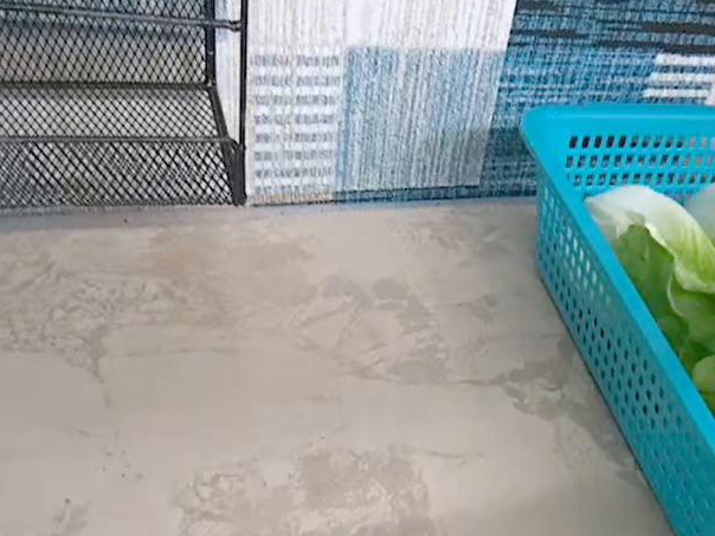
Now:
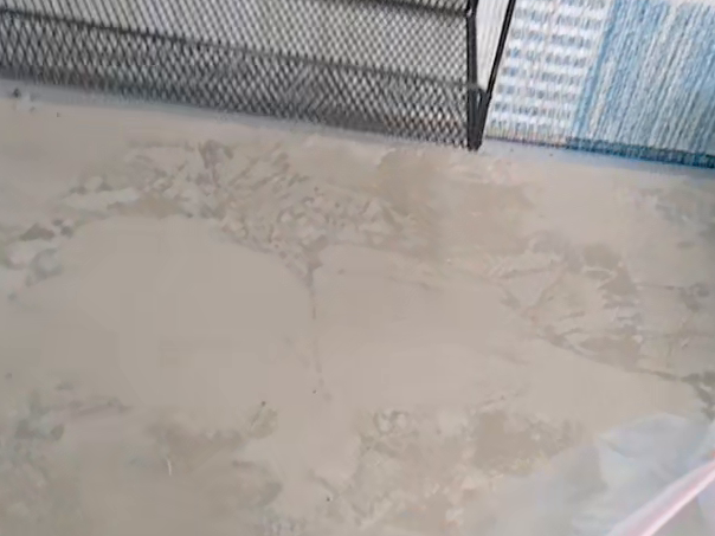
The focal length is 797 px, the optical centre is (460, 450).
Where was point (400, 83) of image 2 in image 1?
[152, 165]
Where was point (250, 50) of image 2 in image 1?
out of view
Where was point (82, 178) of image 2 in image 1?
out of view
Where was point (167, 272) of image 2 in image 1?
out of view
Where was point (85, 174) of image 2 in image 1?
out of view
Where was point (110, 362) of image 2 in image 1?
out of view
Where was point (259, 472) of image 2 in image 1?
out of view
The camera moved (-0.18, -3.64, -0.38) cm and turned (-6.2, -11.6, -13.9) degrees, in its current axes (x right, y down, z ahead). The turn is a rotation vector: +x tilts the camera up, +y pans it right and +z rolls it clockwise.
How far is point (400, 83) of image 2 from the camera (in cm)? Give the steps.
Same point in image 1: (152, 165)
Lens distortion: small, but non-square pixels can throw off triangulation
Depth by eye ≈ 55.3 cm
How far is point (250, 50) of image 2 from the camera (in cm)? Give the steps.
Same point in image 1: out of view, so can't triangulate
Depth by eye ≈ 53.2 cm
